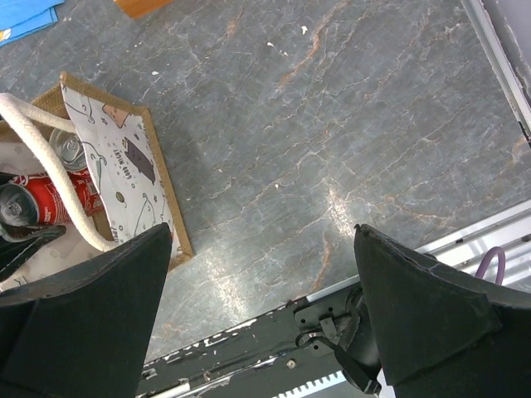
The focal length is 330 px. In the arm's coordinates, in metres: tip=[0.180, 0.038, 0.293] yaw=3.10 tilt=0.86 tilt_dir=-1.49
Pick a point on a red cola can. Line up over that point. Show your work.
Red cola can: pixel (30, 201)
Spot straight below the gripper: (291, 204)
Error right in the image ≈ -0.248 m
Error up in the image ≈ 0.009 m
Image right, in the arm's axes = (cos(yaw), sin(yaw)) = (cos(3.10), sin(3.10)) = (-0.999, 0.042)
Image up, in the arm's axes = (-sin(yaw), cos(yaw)) = (-0.042, -0.999)
Move = error right × image right + error up × image up = -0.248 × (-0.999, 0.042) + 0.009 × (-0.042, -0.999) = (0.247, -0.019) m
Target = tip + move = (0.180, 0.038) + (0.247, -0.019) = (0.427, 0.019) m
Distance to move = √(0.247² + (-0.019)²) = 0.248 m
Lined up before moving (within 0.02 m)? 0.248 ≥ 0.02, so no
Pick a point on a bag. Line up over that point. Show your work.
Bag: pixel (114, 130)
Spot straight below the gripper: (291, 204)
Error right in the image ≈ -0.188 m
Error up in the image ≈ 0.084 m
Image right, in the arm's axes = (cos(yaw), sin(yaw)) = (cos(3.10), sin(3.10)) = (-0.999, 0.042)
Image up, in the arm's axes = (-sin(yaw), cos(yaw)) = (-0.042, -0.999)
Move = error right × image right + error up × image up = -0.188 × (-0.999, 0.042) + 0.084 × (-0.042, -0.999) = (0.184, -0.092) m
Target = tip + move = (0.180, 0.038) + (0.184, -0.092) = (0.364, -0.054) m
Distance to move = √(0.184² + (-0.092)²) = 0.206 m
Lined up before moving (within 0.02 m)? 0.206 ≥ 0.02, so no
